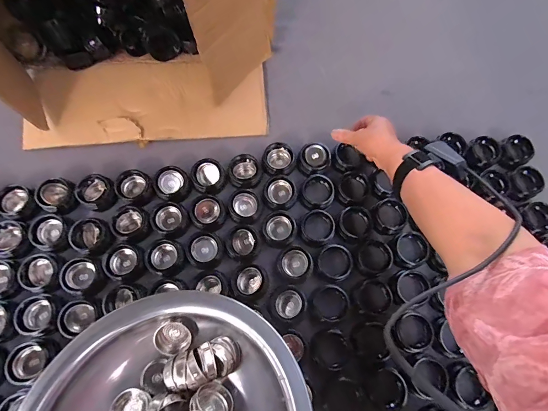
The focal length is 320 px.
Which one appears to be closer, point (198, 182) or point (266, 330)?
point (266, 330)

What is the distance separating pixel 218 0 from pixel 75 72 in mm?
379

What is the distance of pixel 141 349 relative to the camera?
0.42 meters

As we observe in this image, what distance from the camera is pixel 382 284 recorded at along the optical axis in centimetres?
56.2

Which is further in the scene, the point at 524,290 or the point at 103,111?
the point at 103,111

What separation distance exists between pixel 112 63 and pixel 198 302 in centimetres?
57.1

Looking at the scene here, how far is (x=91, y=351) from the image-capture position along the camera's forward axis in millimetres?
390

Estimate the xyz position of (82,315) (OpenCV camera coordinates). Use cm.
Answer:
(-32.4, 18.8, 54.3)

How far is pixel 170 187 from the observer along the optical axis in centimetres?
61.3

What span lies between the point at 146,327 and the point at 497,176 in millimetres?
688

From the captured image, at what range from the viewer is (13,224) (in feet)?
1.90

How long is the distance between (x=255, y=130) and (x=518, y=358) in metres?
0.57

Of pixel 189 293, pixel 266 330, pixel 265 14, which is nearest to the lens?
pixel 266 330

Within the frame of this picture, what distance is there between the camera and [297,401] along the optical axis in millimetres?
342

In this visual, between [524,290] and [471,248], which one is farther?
[471,248]

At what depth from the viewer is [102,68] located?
688 millimetres

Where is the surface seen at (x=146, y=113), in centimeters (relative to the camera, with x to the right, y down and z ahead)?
(-26.3, -19.0, 65.8)

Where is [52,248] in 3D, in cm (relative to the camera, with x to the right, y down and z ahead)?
(-40.5, 7.8, 58.6)

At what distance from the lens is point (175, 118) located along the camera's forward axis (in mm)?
654

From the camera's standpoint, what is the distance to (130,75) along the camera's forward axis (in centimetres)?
68.6

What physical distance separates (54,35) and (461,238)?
0.81 m

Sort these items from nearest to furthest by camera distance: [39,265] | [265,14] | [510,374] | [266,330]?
1. [510,374]
2. [266,330]
3. [39,265]
4. [265,14]

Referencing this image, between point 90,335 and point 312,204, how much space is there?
0.40 meters
